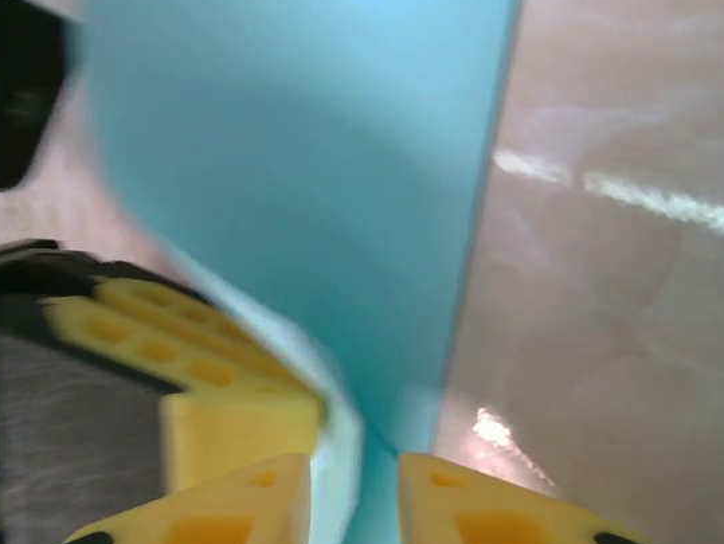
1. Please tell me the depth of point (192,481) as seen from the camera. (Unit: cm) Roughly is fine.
10 cm
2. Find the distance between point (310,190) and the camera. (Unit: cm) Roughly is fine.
13 cm
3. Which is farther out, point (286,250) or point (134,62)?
Point (134,62)
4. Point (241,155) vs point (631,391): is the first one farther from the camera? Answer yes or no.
Yes
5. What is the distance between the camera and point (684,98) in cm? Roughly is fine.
8 cm
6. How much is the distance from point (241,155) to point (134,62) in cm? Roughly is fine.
8 cm
